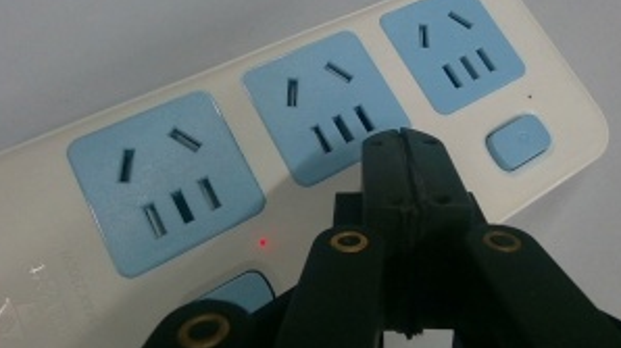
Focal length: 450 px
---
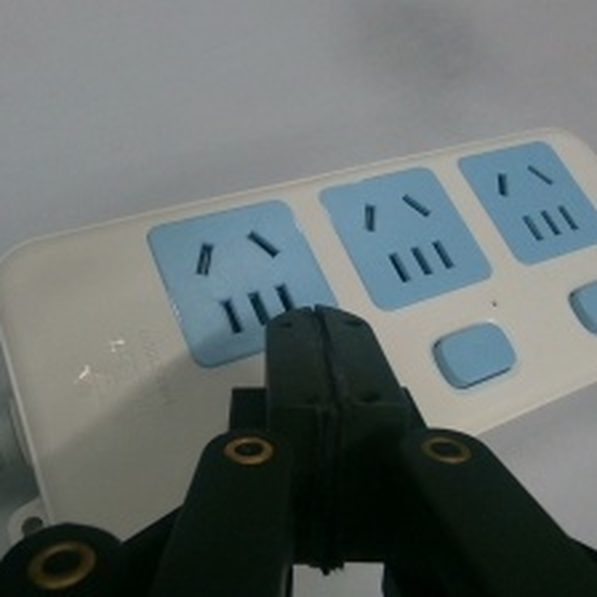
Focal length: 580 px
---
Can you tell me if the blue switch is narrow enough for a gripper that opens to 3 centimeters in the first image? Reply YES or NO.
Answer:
YES
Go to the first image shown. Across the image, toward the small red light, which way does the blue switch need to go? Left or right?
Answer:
left
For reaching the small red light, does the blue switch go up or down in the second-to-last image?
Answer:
down
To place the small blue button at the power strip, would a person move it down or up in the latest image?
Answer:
up
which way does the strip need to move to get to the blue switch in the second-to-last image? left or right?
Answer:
right
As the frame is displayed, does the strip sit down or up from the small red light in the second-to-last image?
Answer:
up
